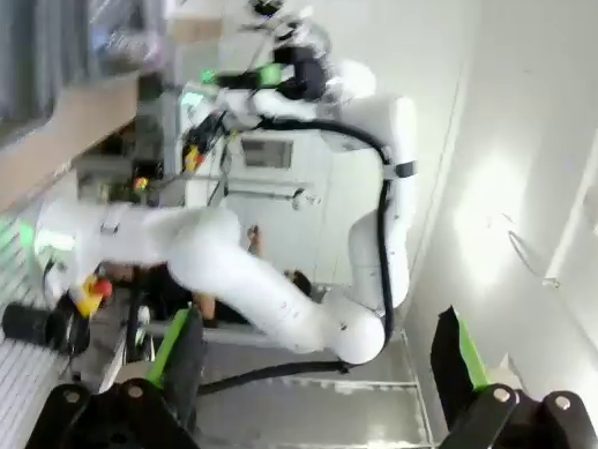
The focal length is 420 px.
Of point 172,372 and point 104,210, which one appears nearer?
point 172,372

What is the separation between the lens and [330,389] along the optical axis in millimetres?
3061

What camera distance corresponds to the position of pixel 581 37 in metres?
1.702

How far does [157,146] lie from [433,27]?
2.404 metres

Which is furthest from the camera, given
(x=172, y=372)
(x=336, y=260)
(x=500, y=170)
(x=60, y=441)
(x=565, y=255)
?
(x=336, y=260)

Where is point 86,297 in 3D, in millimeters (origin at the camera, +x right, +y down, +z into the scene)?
(-446, 154, 794)

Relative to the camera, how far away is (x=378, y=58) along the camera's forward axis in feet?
9.783

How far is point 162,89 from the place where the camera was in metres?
1.449

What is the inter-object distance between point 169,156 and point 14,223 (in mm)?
971

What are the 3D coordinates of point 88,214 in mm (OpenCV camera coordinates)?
(-388, -18, 707)

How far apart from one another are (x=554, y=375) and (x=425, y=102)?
2.213 metres

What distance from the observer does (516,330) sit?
2.158 meters

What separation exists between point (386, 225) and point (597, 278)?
154.1 cm

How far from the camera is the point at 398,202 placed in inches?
27.64

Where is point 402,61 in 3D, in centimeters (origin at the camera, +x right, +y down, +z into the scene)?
(80.0, -124.5, 299.4)

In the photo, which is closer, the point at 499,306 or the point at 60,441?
the point at 60,441

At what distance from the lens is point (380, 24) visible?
2.887 meters

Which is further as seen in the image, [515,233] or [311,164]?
[311,164]

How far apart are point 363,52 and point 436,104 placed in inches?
28.34

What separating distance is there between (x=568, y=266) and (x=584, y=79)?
3.144ft

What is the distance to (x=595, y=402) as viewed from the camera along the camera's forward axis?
1.445 meters

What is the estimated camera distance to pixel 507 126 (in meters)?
2.471

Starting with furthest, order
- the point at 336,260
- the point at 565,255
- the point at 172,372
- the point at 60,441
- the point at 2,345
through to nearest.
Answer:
the point at 336,260
the point at 565,255
the point at 2,345
the point at 172,372
the point at 60,441
